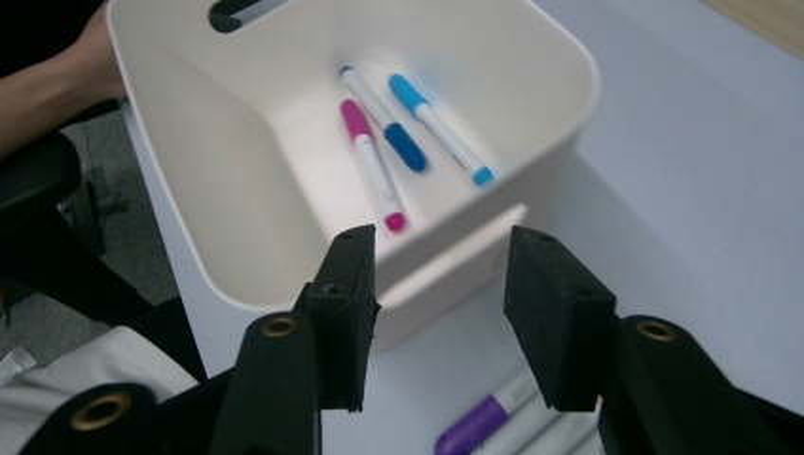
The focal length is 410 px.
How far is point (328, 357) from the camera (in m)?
0.07
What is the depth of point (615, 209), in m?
0.29
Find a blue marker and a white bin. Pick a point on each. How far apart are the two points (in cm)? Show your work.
Blue marker: pixel (406, 146), depth ≈ 32.2 cm
White bin: pixel (237, 93), depth ≈ 34.9 cm
Gap in the image plane ≈ 15.2 cm
Depth gap = 34.9 - 32.2 = 2.7 cm
Total distance = √(gap in the image plane² + depth gap²) = √(15.2² + 2.7²) = 15.4 cm
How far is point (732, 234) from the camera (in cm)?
27.0
